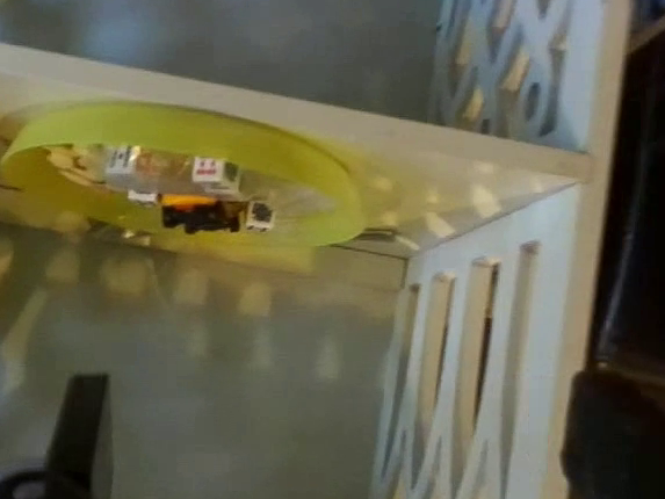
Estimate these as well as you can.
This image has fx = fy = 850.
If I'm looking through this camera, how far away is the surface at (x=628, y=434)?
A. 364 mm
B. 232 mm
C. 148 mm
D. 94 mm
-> C
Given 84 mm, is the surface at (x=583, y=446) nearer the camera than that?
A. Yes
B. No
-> B
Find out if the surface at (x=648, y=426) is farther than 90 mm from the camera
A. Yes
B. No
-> A
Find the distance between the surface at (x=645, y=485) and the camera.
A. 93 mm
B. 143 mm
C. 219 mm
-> B
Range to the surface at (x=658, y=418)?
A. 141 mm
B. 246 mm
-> A
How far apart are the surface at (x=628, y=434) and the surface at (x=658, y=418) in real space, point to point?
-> 8 mm.
